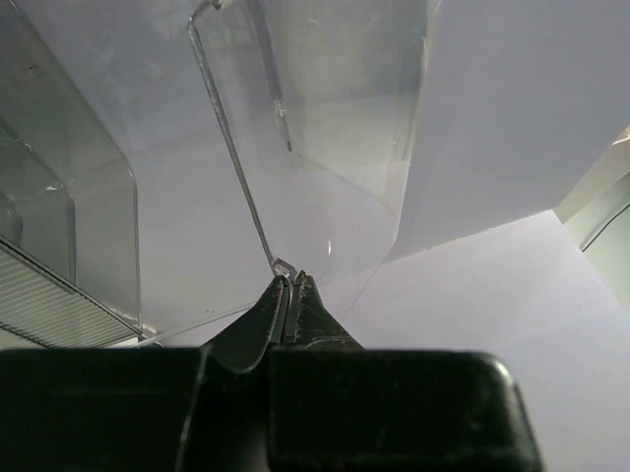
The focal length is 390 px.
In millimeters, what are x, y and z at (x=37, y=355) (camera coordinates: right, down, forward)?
(-24, 10, 34)

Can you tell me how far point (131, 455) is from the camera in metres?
0.029

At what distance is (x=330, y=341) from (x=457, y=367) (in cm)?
5.1

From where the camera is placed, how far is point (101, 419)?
1.20 inches

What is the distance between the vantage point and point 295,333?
0.289 feet

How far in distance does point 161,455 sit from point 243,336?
5.7cm

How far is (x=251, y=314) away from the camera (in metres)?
0.101

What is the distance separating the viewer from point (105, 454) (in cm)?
2.9

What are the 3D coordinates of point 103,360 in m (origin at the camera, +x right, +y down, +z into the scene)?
(-0.018, 0.011, 0.034)

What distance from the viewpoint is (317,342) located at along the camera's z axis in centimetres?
8.2

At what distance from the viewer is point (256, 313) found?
101 millimetres

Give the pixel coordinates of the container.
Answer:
(231, 147)

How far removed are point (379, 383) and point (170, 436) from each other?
0.057 feet

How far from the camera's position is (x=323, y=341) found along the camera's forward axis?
3.25 inches
